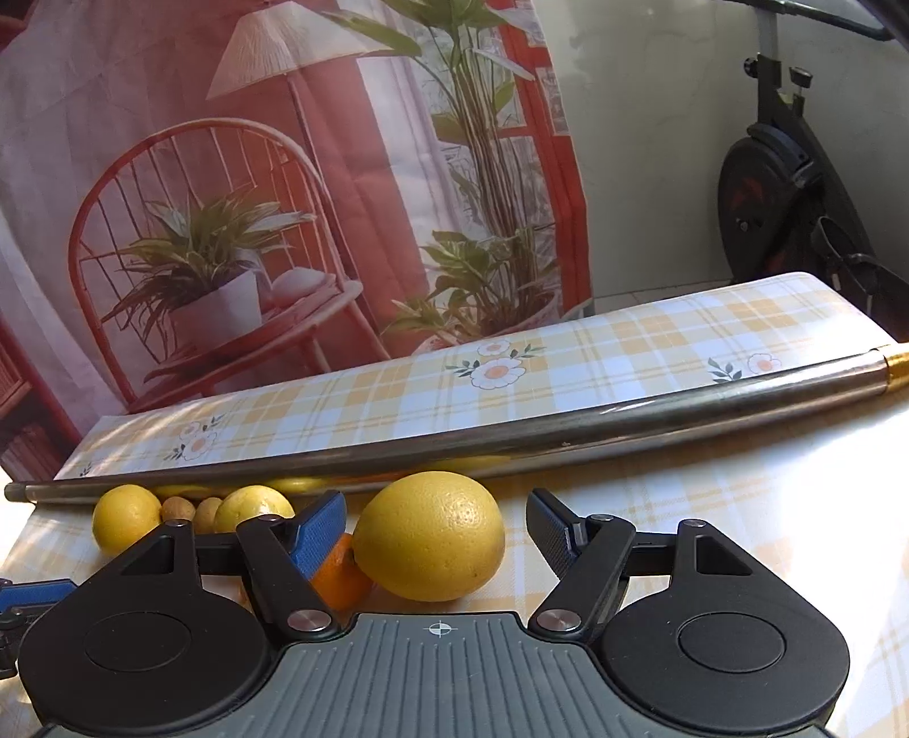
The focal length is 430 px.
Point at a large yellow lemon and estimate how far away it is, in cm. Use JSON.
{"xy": [430, 536], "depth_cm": 14.9}
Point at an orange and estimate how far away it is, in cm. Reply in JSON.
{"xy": [339, 580], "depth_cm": 16.4}
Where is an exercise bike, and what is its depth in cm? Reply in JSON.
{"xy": [778, 208], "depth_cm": 63.0}
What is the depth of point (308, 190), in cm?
54.3
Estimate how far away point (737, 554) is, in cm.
6.7
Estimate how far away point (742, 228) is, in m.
0.81
